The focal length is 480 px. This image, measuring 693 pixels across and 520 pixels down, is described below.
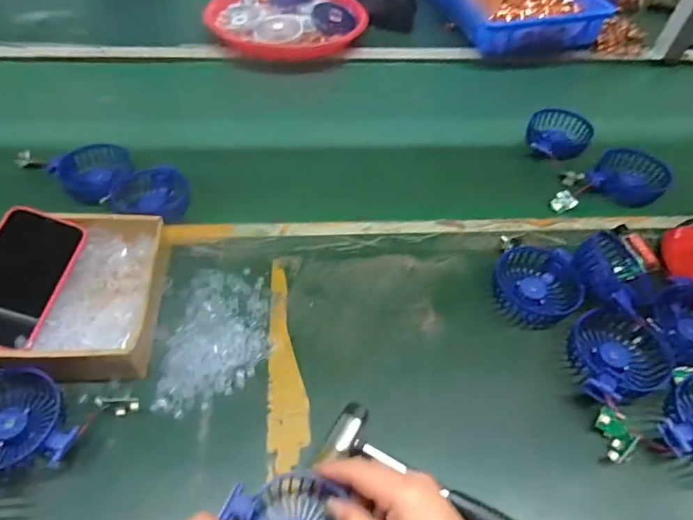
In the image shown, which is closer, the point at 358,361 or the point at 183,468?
the point at 183,468

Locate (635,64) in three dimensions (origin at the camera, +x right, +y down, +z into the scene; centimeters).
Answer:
(53.8, -36.5, 94.9)

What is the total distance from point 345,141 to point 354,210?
0.463 feet

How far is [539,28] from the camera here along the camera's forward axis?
860 mm

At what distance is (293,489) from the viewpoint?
0.381 m

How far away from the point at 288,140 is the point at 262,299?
0.506 m

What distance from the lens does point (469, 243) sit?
57.9 centimetres

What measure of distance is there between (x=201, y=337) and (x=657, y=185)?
60.4 centimetres

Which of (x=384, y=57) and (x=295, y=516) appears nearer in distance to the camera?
(x=295, y=516)

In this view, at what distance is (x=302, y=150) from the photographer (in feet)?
3.104

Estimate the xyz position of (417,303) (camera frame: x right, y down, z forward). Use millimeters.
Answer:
(76, 48, 528)

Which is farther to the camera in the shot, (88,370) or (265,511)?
(88,370)

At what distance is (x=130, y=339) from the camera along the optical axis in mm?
424

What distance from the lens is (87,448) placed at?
401 millimetres

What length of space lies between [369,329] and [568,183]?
373 mm

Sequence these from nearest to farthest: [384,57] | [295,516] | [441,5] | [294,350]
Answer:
[295,516], [294,350], [384,57], [441,5]

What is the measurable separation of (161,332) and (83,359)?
76 millimetres

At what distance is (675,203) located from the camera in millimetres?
909

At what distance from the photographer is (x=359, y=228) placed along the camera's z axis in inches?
23.15

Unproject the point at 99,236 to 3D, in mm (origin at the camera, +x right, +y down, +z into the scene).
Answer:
(-266, -25, 498)

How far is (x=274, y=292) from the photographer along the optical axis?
514 millimetres

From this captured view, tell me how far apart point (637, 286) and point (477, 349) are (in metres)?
0.201

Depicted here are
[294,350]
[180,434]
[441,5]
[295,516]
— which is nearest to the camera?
[295,516]
